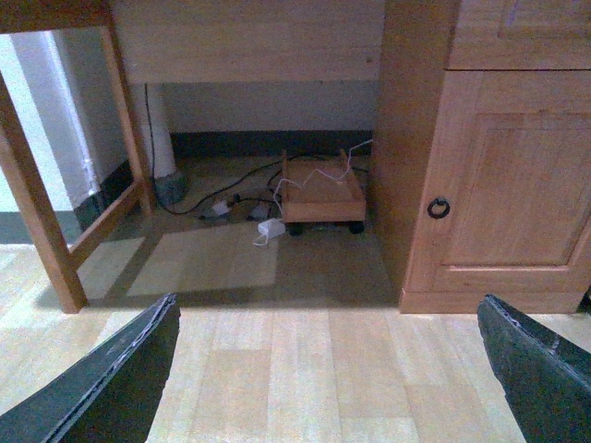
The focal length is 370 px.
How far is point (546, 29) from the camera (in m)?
0.55
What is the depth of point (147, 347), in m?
0.08
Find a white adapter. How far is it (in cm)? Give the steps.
Pixel: (271, 228)
Opposite edges: (259, 233), (283, 223)
Apparent size = √((283 - 259)² + (233 - 223)²) = 26 px
Actual size ≈ 8.1 cm
Distance from the camera = focal length × actual size / apparent size = 370 × 8.1 / 26 = 115.3 cm
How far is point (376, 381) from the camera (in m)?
0.70
